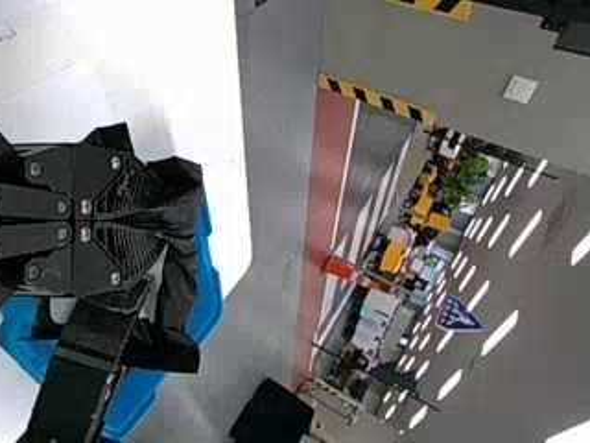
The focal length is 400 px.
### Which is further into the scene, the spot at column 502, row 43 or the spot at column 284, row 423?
spot at column 284, row 423

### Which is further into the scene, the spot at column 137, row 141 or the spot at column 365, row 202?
spot at column 365, row 202

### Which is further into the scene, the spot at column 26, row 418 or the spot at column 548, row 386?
spot at column 548, row 386

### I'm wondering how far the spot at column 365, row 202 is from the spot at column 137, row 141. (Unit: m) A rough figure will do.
5.5

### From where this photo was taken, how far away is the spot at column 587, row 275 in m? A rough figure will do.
4.5

